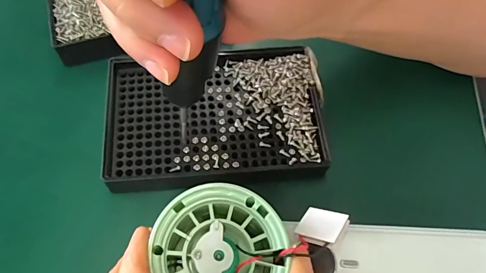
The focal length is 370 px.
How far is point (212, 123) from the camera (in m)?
0.226
